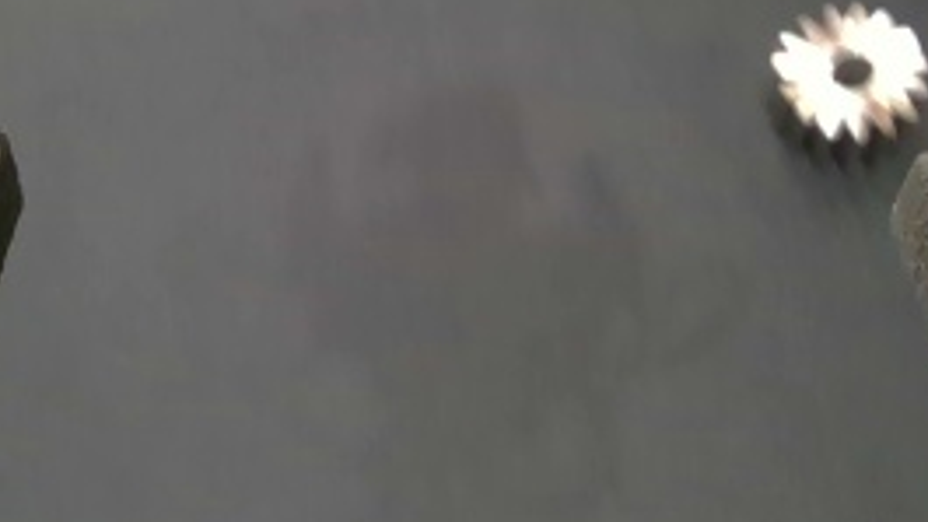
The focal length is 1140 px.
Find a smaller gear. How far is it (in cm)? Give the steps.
Pixel: (849, 64)
Opposite edges: (785, 100), (919, 47)
Size in pixels = √((919 − 785)² + (100 − 47)²) = 144 px
Real size ≈ 5.1 cm
Depth = focal length × real size / size in pixels = 1140 × 5.1 / 144 = 40.4 cm
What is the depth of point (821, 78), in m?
0.406
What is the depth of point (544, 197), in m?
0.441
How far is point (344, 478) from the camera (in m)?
0.422
